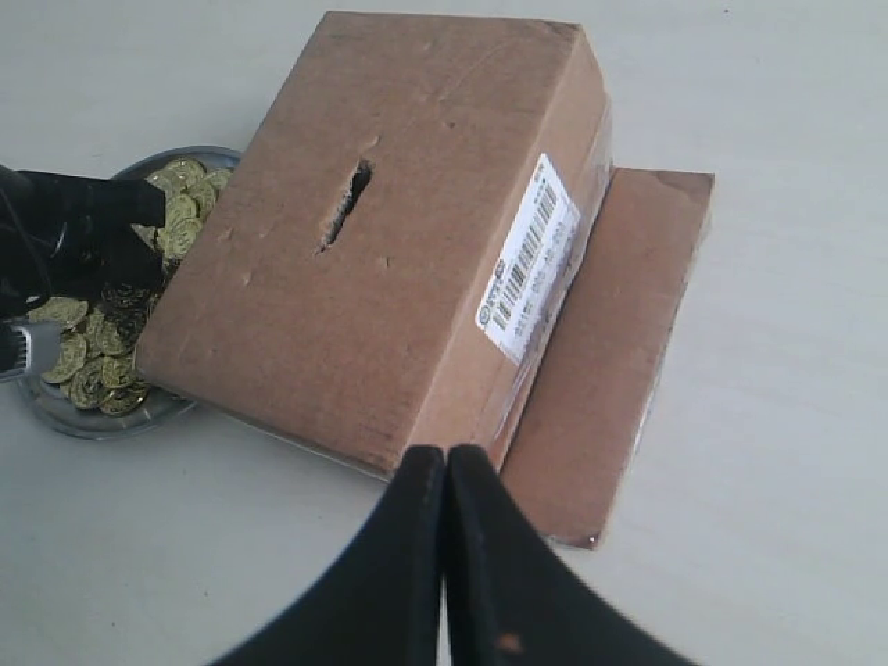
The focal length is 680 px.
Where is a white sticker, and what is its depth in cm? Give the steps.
Pixel: (527, 264)
Edge pixels: (498, 347), (564, 183)
Size in pixels = sqrt((564 - 498)^2 + (347 - 183)^2) = 177 px
Real size: about 7.6 cm
Distance from the camera = focal length * real size / size in pixels = 680 * 7.6 / 177 = 29.2 cm
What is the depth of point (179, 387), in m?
0.267
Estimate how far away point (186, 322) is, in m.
0.279
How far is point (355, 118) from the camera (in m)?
0.299
